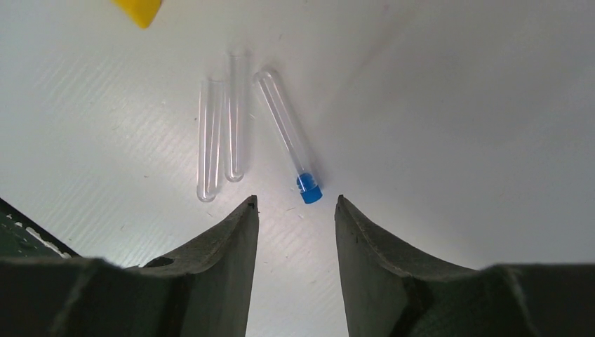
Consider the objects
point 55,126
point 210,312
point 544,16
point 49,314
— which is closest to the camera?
point 49,314

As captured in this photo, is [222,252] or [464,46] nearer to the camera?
[222,252]

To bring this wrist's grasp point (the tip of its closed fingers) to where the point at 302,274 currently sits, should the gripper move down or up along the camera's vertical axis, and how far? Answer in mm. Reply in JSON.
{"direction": "down", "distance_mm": 57}

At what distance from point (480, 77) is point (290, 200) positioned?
0.14 metres

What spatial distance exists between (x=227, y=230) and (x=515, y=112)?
0.595ft

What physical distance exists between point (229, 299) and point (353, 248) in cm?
4.1

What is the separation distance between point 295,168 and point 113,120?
11.9cm

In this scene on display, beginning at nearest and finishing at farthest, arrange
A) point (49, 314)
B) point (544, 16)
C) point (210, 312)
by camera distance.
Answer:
point (49, 314) → point (210, 312) → point (544, 16)

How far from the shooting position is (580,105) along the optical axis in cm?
17.7

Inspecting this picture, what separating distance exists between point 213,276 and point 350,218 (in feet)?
0.19

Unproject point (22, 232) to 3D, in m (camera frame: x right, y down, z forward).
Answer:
(-0.195, 0.044, 0.210)

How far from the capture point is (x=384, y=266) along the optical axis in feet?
0.23

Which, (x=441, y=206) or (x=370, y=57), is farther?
(x=441, y=206)

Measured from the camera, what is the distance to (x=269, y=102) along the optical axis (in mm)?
184

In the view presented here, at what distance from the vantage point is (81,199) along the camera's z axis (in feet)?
0.67

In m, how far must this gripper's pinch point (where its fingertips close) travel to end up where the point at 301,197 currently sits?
0.05

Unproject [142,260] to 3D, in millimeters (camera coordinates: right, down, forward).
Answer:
(-112, 65, 213)

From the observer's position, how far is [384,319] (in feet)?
0.21

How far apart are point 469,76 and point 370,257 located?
0.487ft

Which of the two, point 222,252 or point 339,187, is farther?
point 339,187

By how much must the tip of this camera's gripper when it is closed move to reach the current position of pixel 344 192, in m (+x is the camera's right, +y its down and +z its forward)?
(0.030, -0.002, 0.047)

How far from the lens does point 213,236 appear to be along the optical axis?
95 millimetres

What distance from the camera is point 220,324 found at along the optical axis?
0.248ft

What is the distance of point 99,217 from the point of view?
0.677 feet

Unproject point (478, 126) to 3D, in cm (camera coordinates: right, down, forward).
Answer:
(10.8, -2.6, 18.3)

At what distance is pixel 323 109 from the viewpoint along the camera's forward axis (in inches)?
7.22

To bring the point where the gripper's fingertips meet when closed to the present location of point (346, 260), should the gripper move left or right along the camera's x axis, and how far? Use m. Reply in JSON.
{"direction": "right", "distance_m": 0.019}
